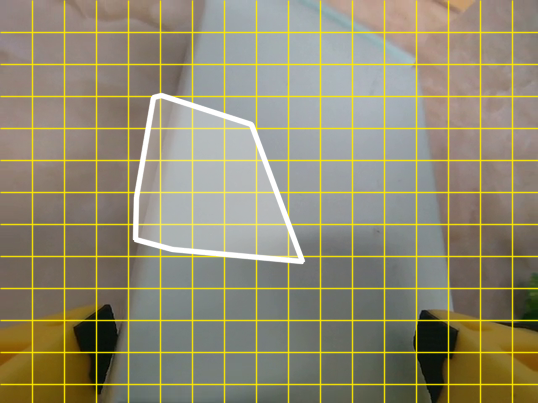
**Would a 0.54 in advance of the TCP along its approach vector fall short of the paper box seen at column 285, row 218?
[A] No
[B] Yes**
B

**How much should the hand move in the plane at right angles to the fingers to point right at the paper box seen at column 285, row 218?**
0.3 in right and 0.8 in up.

